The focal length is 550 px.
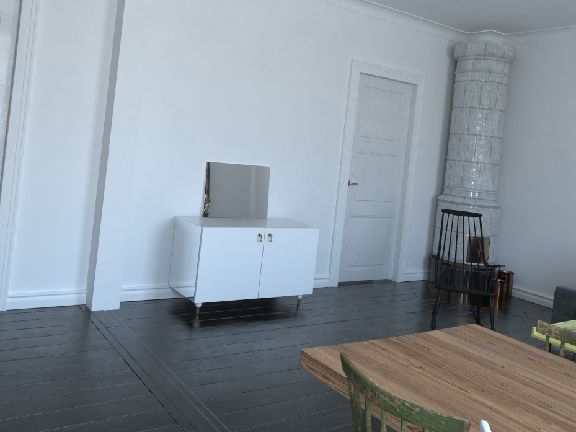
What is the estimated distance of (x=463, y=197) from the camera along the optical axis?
642cm

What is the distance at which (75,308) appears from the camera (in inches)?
174

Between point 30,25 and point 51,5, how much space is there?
237 millimetres

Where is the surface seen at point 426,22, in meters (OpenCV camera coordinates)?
(1.64, -2.27, 6.21)

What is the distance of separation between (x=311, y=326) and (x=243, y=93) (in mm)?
2188

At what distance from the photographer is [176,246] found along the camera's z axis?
4840 mm

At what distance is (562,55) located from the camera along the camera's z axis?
603 cm

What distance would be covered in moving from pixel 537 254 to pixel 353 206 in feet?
7.10

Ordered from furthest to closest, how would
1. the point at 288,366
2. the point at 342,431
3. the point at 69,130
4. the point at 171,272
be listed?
1. the point at 171,272
2. the point at 69,130
3. the point at 288,366
4. the point at 342,431

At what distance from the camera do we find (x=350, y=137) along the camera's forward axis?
19.3 ft

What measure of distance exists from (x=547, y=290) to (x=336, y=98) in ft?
10.4

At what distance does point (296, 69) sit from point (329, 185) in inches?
50.8

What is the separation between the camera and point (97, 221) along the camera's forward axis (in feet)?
14.4

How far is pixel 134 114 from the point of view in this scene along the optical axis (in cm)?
431

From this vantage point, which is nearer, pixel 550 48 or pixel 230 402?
pixel 230 402

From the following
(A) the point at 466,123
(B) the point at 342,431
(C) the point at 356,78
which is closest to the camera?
(B) the point at 342,431

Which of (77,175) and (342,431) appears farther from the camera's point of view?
(77,175)

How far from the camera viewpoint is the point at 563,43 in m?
6.01

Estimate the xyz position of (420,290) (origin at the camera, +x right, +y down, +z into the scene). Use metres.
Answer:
(1.48, 0.83, 6.34)

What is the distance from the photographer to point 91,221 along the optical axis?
4.47m

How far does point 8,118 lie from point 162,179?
4.34 ft

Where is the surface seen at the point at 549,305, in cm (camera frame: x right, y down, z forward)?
(286, 97, 624)
